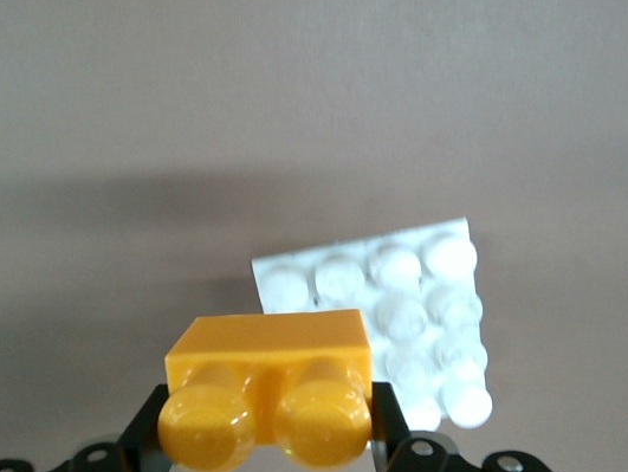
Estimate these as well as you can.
**The yellow block at column 269, row 380 is how far from the camera?**
13.5 cm

**I want to know how far the spot at pixel column 625, row 140 is from the camera.**
26.5 cm

**What's the range from the camera to the spot at pixel column 116, row 150?**
24.8 cm

